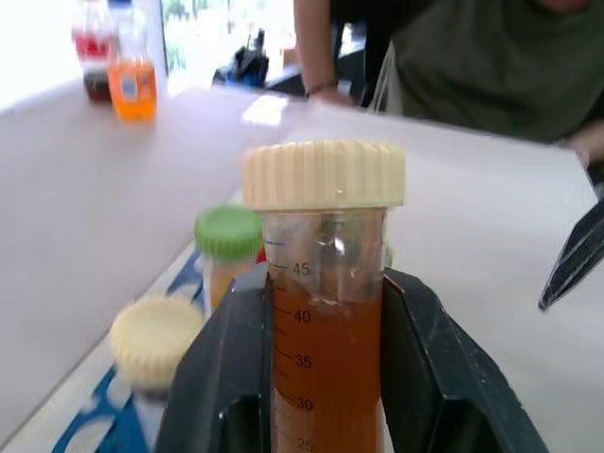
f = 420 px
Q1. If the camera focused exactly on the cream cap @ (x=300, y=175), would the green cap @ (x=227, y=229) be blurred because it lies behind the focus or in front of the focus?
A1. Behind the focus.

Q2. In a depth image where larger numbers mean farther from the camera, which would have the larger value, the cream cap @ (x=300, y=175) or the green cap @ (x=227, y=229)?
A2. The green cap.

